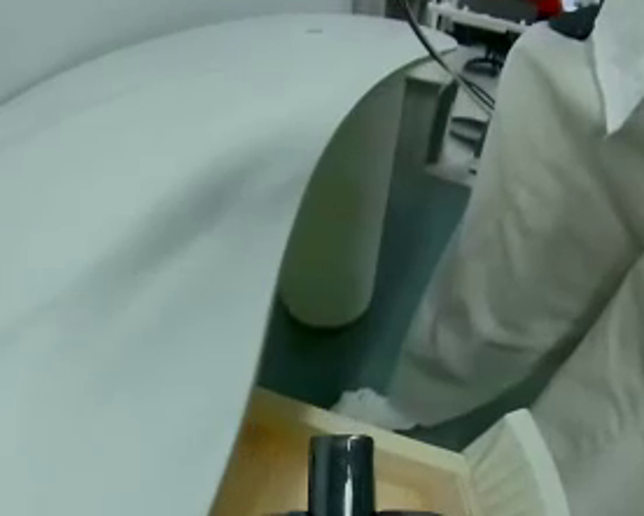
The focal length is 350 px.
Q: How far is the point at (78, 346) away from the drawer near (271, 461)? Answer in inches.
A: 9.4 inches or so.
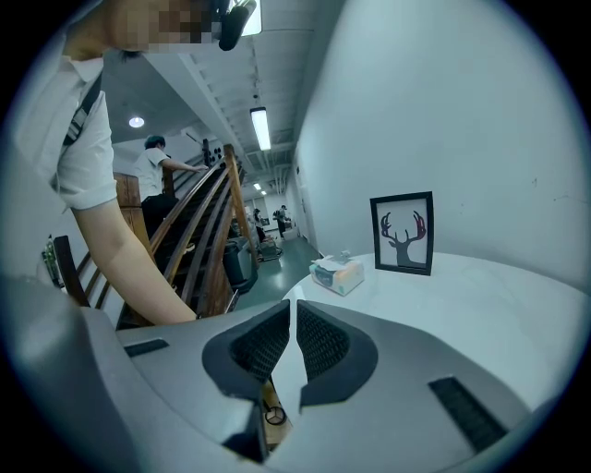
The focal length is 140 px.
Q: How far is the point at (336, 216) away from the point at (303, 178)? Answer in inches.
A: 59.4 inches or so.
